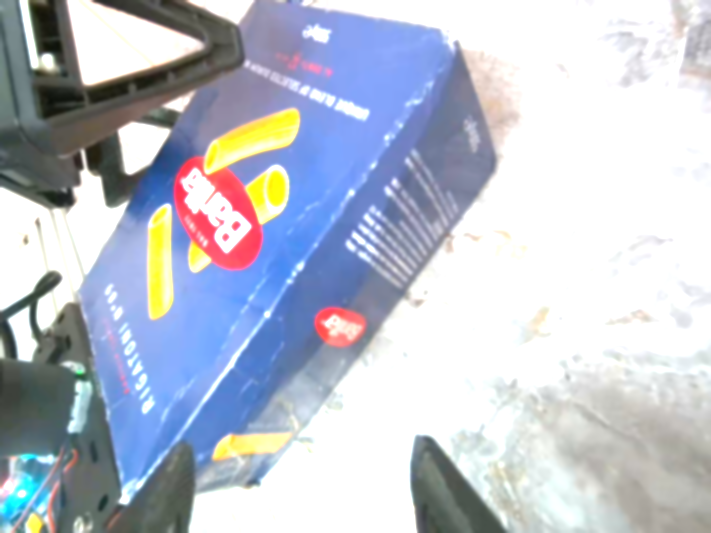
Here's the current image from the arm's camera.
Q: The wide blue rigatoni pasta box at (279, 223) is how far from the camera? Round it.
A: ~13 centimetres.
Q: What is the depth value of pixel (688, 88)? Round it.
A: ~16 centimetres.
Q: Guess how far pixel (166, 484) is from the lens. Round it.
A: ~7 centimetres.
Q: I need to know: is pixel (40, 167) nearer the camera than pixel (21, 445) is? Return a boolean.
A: True
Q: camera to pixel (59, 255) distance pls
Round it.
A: ~38 centimetres.
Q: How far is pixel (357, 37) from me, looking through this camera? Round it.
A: ~14 centimetres.
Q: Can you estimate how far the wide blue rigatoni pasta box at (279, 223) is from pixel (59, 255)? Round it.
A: ~40 centimetres.
